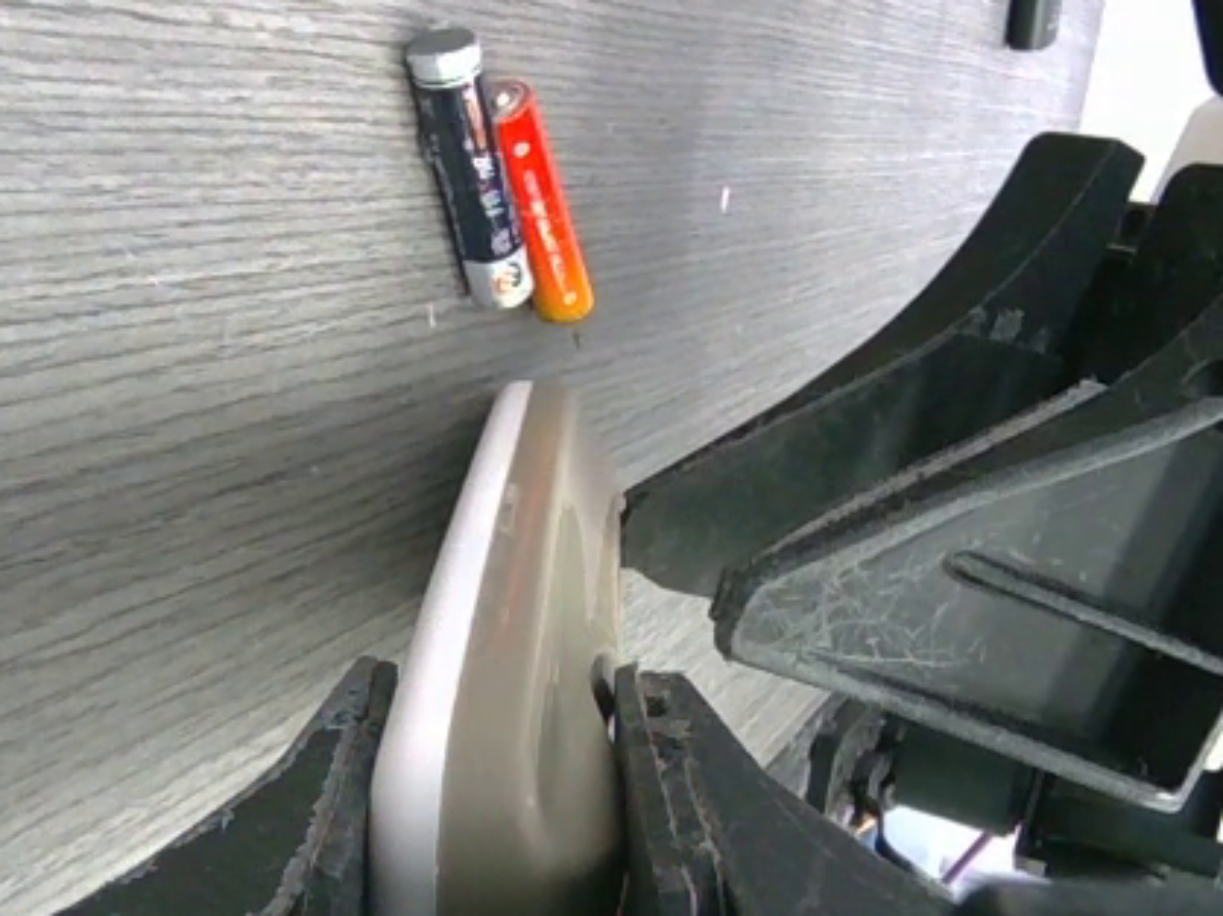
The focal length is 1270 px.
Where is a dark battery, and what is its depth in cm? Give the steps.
Position in the image: (457, 124)
Edge pixels: (435, 28), (498, 307)
Span in pixels = √((498 − 435)² + (307 − 28)²) = 286 px
Physical span ≈ 4.2 cm
Distance = focal length × physical span ÷ span in pixels = 1270 × 4.2 ÷ 286 = 18.7 cm
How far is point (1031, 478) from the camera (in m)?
0.178
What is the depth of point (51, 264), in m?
0.132
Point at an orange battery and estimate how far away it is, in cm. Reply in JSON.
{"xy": [560, 297], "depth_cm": 21.1}
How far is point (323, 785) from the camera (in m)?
0.103
